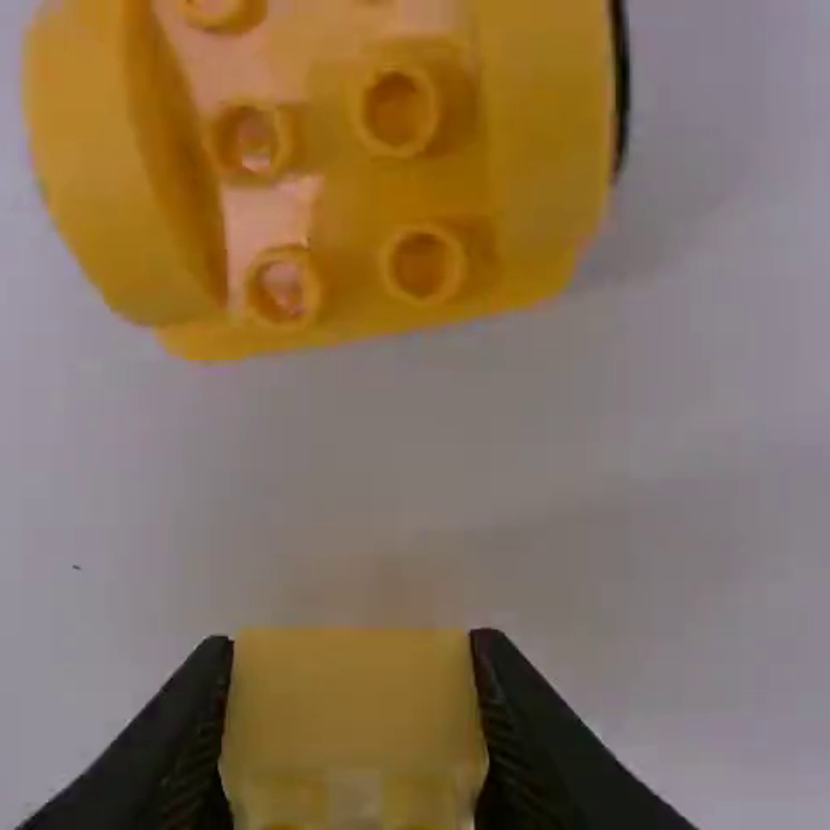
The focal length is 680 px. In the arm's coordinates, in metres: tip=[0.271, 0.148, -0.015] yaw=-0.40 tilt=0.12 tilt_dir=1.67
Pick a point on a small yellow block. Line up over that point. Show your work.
Small yellow block: pixel (353, 718)
Going straight down, the gripper lands at: (359, 671)
Offset right in the picture ≈ 0.000 m
Offset up in the picture ≈ 0.004 m
Picture right, in the arm's axes = (cos(yaw), sin(yaw)) = (cos(-0.40), sin(-0.40)) = (0.921, -0.389)
Picture up, in the arm's axes = (-sin(yaw), cos(yaw)) = (0.389, 0.921)
Move = offset right * picture right + offset up * picture up = 0.000 * (0.921, -0.389) + 0.004 * (0.389, 0.921) = (0.002, 0.004) m
Goal = tip + move = (0.271, 0.148) + (0.002, 0.004) = (0.273, 0.152) m
Length of the move = sqrt(0.002^2 + 0.004^2) = 0.004 m
Lined up before the move (within 0.02 m)? 0.004 < 0.02, so yes
